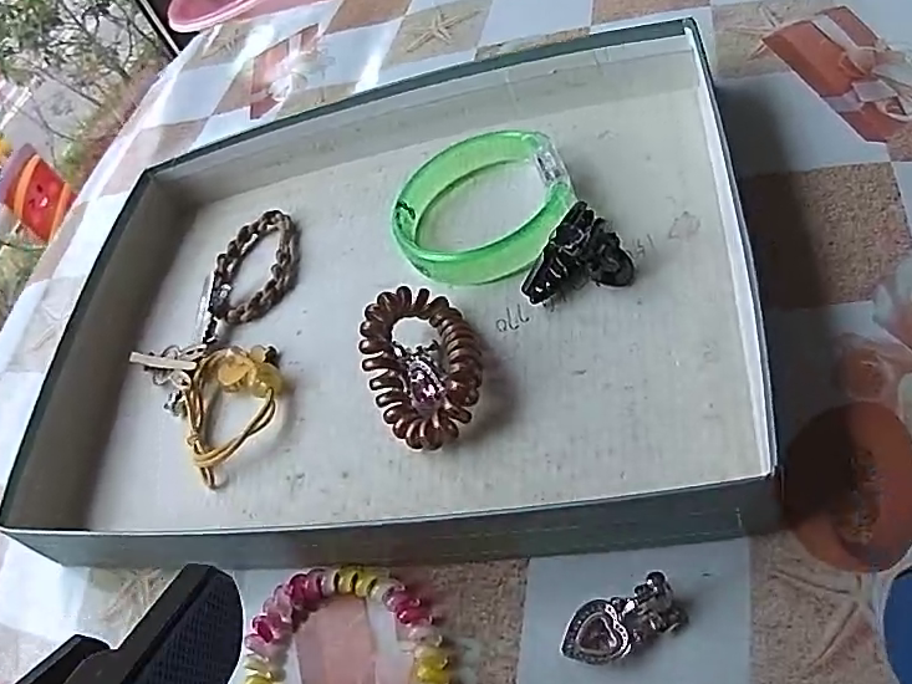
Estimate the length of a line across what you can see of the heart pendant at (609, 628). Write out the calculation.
Real size ~ 3.4 cm
Edge pixels: (561, 653), (675, 596)
Apparent size = sqrt((675 - 561)**2 + (653 - 596)**2) = 127 px
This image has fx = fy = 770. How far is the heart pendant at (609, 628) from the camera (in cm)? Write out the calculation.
Distance from the camera = focal length * real size / apparent size = 770 * 3.4 / 127 = 20.6 cm
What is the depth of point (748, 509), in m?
0.19
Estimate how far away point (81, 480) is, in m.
0.28
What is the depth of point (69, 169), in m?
0.94
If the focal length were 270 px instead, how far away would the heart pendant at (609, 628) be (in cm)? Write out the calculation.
Distance from the camera = focal length * real size / apparent size = 270 * 3.4 / 127 = 7.2 cm
